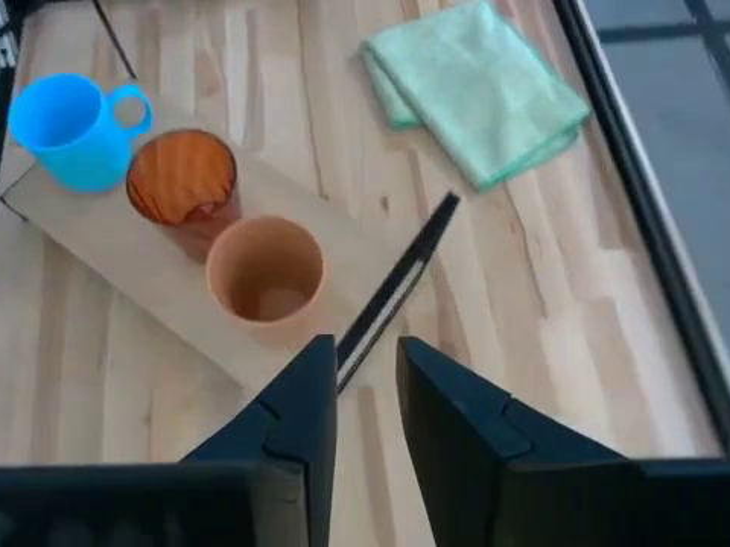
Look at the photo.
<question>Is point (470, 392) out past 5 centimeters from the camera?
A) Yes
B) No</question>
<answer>A</answer>
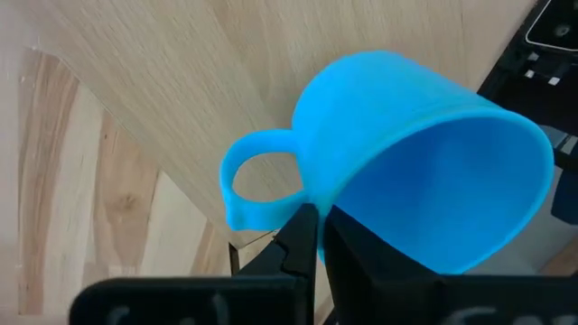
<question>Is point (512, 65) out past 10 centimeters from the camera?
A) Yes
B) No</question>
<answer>A</answer>
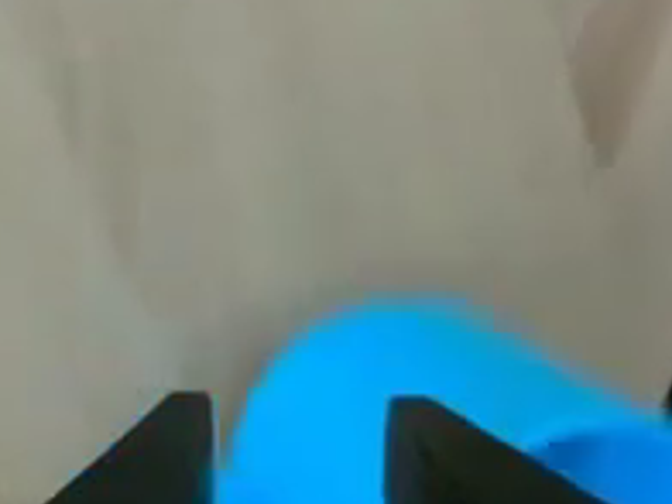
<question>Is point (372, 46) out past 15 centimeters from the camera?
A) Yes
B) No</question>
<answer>A</answer>
